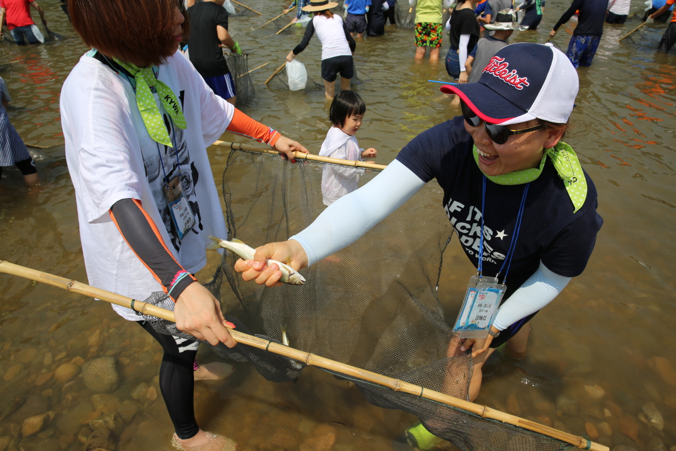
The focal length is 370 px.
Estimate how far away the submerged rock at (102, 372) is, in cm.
280.5
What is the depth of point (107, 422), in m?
2.55
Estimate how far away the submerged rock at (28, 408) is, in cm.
261.3
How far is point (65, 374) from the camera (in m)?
2.84
